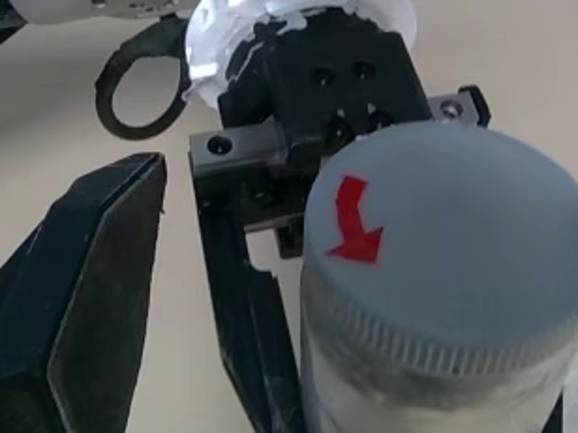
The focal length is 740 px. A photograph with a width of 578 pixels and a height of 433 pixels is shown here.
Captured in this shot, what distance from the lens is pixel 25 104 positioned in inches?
16.54

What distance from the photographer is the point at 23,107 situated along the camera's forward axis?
0.418 metres

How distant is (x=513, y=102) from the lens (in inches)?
16.02

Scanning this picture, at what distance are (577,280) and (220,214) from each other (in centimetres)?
9.1

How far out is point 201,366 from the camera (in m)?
0.310

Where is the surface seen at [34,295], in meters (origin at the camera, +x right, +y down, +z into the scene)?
(-0.028, 0.009, 0.084)

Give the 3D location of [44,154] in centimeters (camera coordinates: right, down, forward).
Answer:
(-12.9, -3.3, 39.4)

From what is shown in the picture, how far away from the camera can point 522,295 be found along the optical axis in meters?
0.111

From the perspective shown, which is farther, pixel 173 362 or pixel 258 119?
pixel 173 362

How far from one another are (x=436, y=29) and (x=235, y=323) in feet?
1.114

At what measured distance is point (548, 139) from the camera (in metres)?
0.387

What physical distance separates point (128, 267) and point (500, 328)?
5.3cm

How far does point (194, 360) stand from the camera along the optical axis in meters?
0.312

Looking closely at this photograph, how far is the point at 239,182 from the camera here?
180 mm

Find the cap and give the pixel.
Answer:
(453, 238)

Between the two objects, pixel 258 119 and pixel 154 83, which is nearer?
pixel 258 119

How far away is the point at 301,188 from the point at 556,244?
0.260ft

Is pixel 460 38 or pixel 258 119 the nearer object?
pixel 258 119
